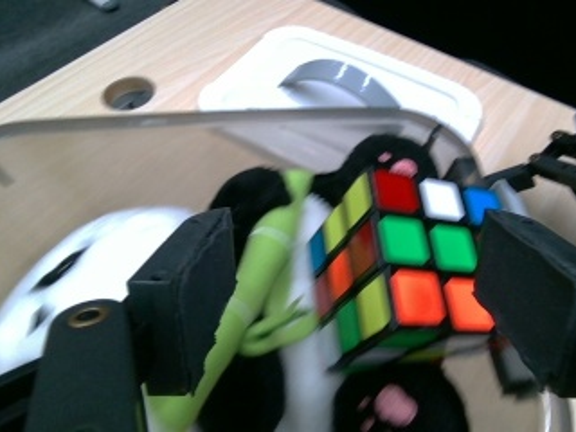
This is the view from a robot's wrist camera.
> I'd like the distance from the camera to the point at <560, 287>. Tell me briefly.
Seen from the camera, the point at <560, 287> lies at a depth of 0.065 m.
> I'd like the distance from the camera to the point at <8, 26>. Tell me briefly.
Seen from the camera, the point at <8, 26> lies at a depth of 1.561 m.
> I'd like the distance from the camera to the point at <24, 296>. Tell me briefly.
Seen from the camera, the point at <24, 296> lies at a depth of 0.170 m.
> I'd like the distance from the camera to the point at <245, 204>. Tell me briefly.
Seen from the camera, the point at <245, 204> lies at a depth of 0.173 m.
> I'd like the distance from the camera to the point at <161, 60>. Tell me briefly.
Seen from the camera, the point at <161, 60> lies at a depth of 0.420 m.
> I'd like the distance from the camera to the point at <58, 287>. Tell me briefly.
Seen from the camera, the point at <58, 287> lies at a depth of 0.161 m.
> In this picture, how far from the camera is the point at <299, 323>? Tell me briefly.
The depth of the point at <299, 323> is 0.149 m.
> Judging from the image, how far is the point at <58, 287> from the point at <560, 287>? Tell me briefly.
Between the point at <58, 287> and the point at <560, 287>, the distance is 0.169 m.
